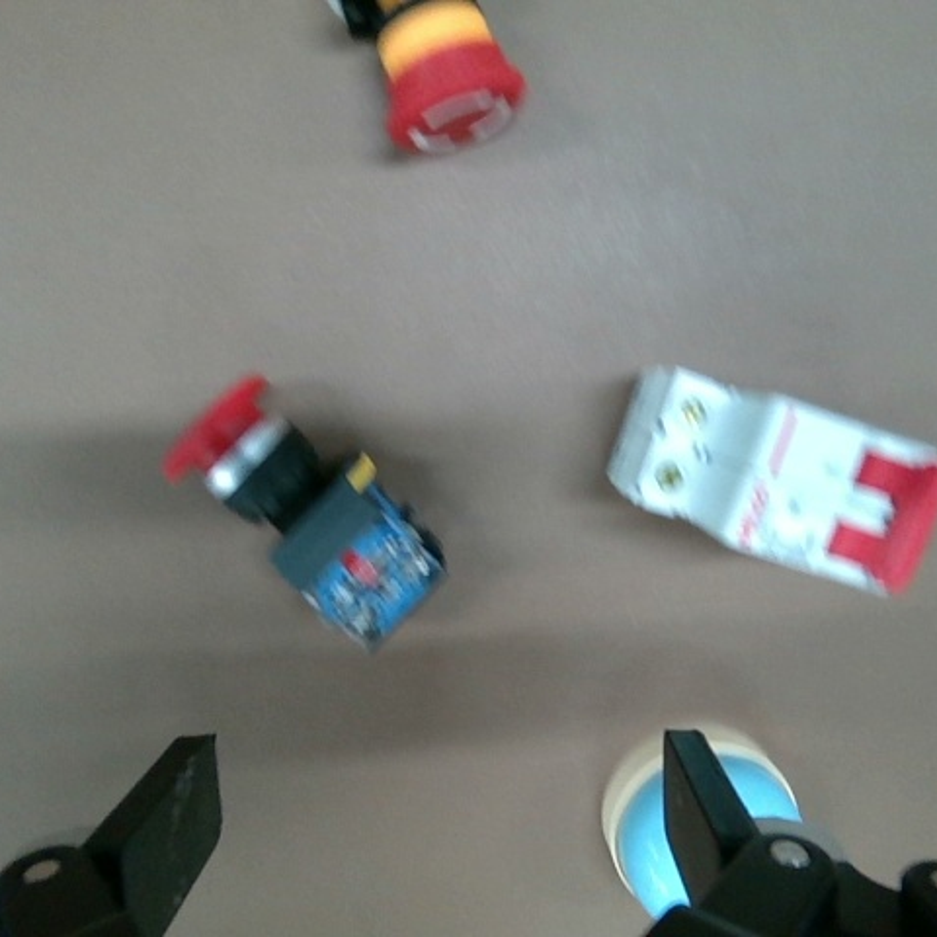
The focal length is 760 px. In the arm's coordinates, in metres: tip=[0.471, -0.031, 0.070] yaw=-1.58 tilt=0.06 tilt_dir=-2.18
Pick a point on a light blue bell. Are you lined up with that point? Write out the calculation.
Light blue bell: pixel (643, 848)
Where the gripper would land: (442, 622)
Offset right in the picture ≈ 0.060 m
Offset up in the picture ≈ -0.063 m
Picture right, in the arm's axes = (cos(yaw), sin(yaw)) = (cos(-1.58), sin(-1.58)) = (-0.009, -1.000)
Picture up, in the arm's axes = (-sin(yaw), cos(yaw)) = (1.000, -0.009)
Move = offset right * picture right + offset up * picture up = 0.060 * (-0.009, -1.000) + (-0.063) * (1.000, -0.009) = (-0.064, -0.059) m
New position = tip + move = (0.471, -0.031) + (-0.064, -0.059) = (0.407, -0.090) m
Length of the move = sqrt((-0.064)^2 + (-0.059)^2) = 0.087 m
Lined up (within 0.02 m)? 0.087 >= 0.02, so no
